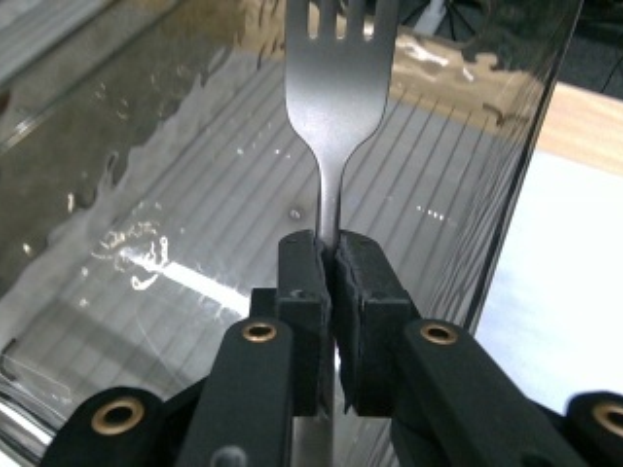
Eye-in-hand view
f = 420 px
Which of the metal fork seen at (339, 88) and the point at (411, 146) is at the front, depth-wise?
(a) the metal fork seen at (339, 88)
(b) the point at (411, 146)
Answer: (a)
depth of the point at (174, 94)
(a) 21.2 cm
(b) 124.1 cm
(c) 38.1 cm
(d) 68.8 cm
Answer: (a)
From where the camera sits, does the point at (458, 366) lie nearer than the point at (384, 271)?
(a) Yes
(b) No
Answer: (a)
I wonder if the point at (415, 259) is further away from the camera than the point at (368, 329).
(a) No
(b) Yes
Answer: (b)
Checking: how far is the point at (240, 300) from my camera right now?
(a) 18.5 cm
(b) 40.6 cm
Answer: (a)
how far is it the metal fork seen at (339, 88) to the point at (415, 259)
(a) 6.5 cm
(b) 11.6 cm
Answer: (b)
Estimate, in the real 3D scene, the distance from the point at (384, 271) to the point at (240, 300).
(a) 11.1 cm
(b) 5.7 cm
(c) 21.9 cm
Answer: (a)
